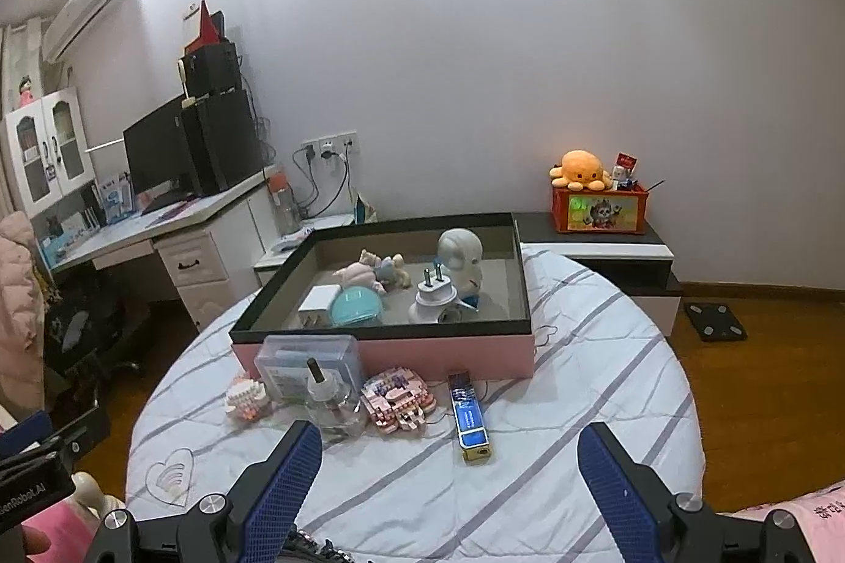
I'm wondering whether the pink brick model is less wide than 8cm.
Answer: yes
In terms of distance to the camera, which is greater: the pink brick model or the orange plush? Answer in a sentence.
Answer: My answer is the orange plush.
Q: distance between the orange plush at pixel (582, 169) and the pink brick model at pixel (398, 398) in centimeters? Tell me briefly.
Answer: Roughly 109.2cm.
